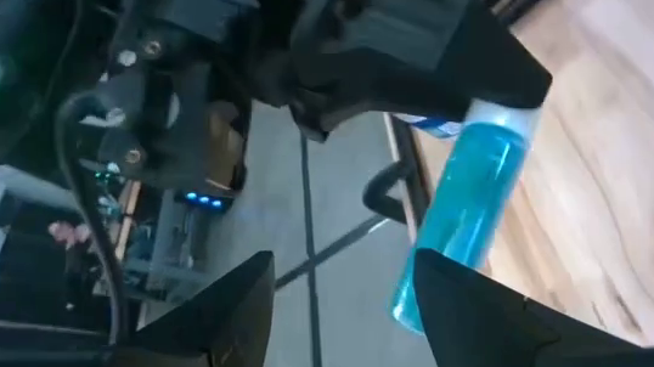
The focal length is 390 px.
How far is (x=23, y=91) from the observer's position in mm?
134

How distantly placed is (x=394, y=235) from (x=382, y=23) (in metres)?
1.67

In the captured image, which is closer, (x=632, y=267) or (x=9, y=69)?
(x=9, y=69)

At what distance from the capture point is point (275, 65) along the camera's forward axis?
145 millimetres

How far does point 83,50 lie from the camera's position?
14.5cm

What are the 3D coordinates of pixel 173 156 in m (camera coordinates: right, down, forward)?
(-0.050, -0.009, 0.126)

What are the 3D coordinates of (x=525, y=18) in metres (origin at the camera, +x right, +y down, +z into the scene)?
(0.241, -0.200, 0.491)

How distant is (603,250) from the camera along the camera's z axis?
0.34 m

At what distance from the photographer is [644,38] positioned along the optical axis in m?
0.38

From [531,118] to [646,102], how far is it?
1.045 ft

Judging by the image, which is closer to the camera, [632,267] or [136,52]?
[136,52]

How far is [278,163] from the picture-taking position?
2.95 meters

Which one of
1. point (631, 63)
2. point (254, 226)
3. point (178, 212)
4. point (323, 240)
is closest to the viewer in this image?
point (631, 63)

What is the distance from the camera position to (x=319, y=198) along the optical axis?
2.35 m

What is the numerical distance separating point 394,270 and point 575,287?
1359mm

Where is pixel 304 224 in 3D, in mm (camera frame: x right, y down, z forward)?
(-139, 248, 2386)

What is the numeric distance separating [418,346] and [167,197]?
2524 mm

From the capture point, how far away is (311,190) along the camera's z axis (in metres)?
2.45

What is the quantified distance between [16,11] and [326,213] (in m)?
2.13

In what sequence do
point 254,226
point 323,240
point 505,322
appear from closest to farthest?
point 505,322
point 323,240
point 254,226

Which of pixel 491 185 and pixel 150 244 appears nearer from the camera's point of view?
pixel 491 185

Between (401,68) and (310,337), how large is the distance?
2.05 metres

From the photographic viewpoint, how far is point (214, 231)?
11.895 ft
